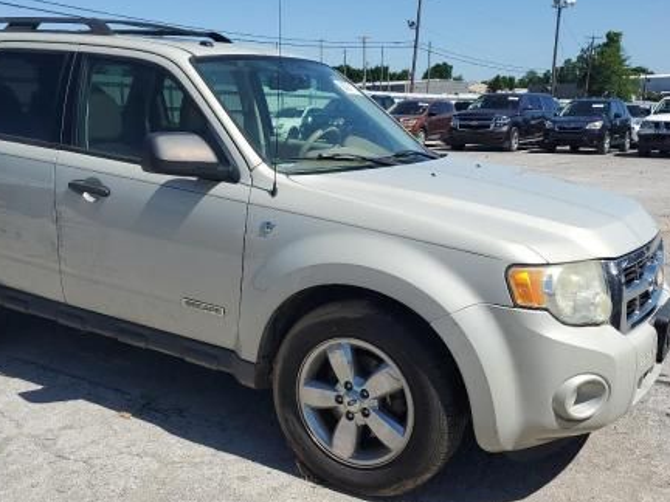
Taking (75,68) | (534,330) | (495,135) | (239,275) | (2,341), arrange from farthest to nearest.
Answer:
(495,135), (2,341), (75,68), (239,275), (534,330)

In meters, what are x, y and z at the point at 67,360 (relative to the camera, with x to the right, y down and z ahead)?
(-1.65, 0.67, 4.97)

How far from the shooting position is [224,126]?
3769mm

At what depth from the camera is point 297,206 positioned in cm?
350

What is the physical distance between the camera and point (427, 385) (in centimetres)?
322

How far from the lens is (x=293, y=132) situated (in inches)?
158

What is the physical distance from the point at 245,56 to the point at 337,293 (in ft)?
4.94

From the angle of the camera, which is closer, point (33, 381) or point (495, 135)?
point (33, 381)

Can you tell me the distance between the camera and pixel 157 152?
140 inches

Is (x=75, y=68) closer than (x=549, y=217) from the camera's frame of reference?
No

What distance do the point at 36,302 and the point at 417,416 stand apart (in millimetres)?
2354

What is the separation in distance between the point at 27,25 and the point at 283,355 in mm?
2718

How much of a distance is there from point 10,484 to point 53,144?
1789 mm

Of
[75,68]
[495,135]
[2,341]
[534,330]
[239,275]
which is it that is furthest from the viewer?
[495,135]

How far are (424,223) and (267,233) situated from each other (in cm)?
69

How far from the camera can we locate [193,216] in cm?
374

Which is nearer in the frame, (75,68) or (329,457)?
(329,457)

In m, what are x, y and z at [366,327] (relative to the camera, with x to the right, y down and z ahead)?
(0.13, 0.31, 3.31)

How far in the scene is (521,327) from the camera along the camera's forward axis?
3085 millimetres

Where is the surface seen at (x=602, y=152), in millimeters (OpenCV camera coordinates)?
(8303, -3047, 26545)

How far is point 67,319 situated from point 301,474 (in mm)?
1616

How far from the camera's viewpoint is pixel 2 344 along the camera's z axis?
5.18 m

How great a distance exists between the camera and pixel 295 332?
3506 mm
